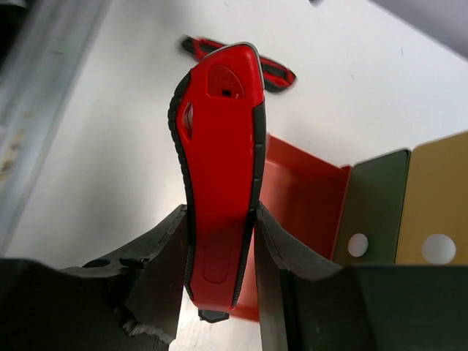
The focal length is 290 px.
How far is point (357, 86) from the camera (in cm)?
45.4
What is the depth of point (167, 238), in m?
0.098
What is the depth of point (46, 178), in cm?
27.9
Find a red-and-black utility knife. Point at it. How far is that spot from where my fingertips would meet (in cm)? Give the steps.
Where the fingertips would meet: pixel (222, 211), depth ≈ 14.9 cm
Red-and-black utility knife: pixel (216, 110), depth ≈ 11.0 cm
Forward = object depth - fingertip depth = 11.0 - 14.9 = -3.9 cm
Right of the fingertips ≈ 0.0 cm
Down from the fingertips ≈ -4.3 cm
Distance = √(forward² + right² + down²) = √((-3.9)² + 0.0² + (-4.3)²) = 5.8 cm
